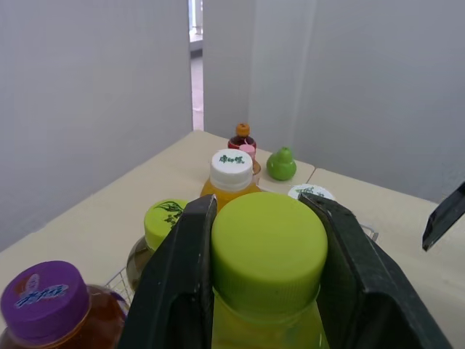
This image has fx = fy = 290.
Starting at the middle of the photo, does the path to the purple-capped bottle at x=51, y=309 head away from or towards the left border?
Answer: Towards
In image pixels, stepping by dx = x of the purple-capped bottle at x=51, y=309 minus x of the white cap at x=231, y=166 moves you which way, right or left?
Answer: Left
With one ping from a sonar on the camera, would it pick up the echo off the purple-capped bottle at x=51, y=309 after the one off the white cap at x=231, y=166?
Answer: No
If both were the same real size, which would look bigger in the photo: the white cap at x=231, y=166 or the purple-capped bottle at x=51, y=309?
Answer: The purple-capped bottle
